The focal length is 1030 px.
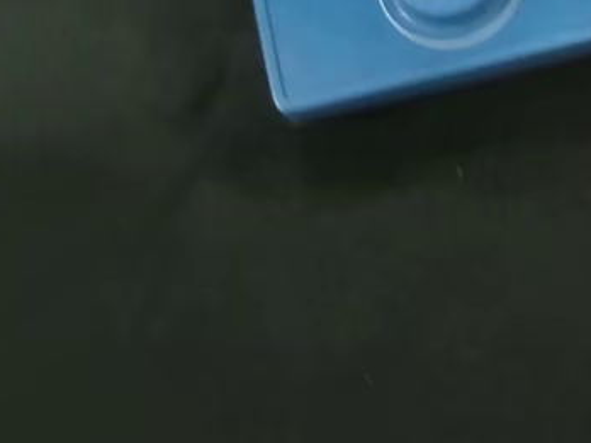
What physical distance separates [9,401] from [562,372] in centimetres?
16.0

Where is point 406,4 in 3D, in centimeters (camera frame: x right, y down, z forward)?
(3.2, -6.3, 29.9)

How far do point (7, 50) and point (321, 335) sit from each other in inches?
6.54

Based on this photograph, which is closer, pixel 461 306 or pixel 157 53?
pixel 461 306

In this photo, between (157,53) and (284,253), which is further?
(157,53)

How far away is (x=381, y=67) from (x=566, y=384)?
104 millimetres

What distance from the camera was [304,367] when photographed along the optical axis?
293 millimetres

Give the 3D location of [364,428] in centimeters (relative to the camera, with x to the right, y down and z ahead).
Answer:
(1.9, 5.6, 28.1)

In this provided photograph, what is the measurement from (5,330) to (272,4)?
0.425 feet

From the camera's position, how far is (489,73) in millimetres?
305

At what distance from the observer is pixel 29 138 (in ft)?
1.163

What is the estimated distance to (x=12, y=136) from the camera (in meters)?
0.357

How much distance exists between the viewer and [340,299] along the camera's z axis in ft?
0.982

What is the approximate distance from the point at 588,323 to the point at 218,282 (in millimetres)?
108

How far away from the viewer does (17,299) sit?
32.7 centimetres

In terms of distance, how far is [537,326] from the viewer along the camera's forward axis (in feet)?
0.923

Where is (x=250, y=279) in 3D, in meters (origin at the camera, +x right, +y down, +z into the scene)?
(-0.013, 0.017, 0.310)

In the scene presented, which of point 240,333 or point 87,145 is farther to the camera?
point 87,145

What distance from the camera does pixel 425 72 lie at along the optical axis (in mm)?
300

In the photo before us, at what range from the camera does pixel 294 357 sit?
295mm
